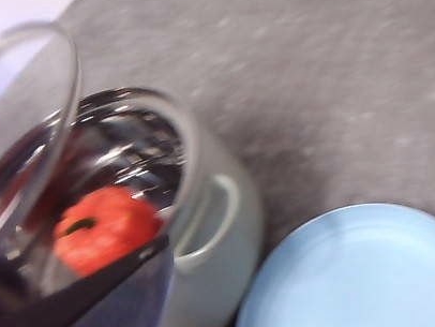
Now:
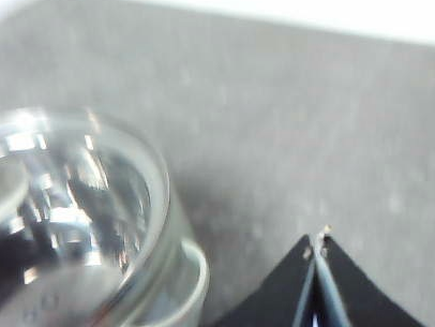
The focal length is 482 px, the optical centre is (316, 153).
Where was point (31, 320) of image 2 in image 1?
hidden
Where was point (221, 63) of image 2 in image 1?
out of view
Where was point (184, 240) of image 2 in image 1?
[217, 175]
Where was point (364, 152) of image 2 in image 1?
[402, 49]
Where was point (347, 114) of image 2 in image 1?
[381, 13]
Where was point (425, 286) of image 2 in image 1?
out of view
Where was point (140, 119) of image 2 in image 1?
[191, 71]
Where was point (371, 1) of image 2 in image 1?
out of view
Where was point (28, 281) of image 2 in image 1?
hidden
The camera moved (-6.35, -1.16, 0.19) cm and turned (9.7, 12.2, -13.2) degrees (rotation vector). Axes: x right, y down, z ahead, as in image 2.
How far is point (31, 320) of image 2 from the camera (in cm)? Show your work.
In image 1: hidden, so can't triangulate
Depth ~ 41.4 cm
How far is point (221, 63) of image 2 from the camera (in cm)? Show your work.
In image 1: out of view, so can't triangulate
Depth ~ 72.2 cm
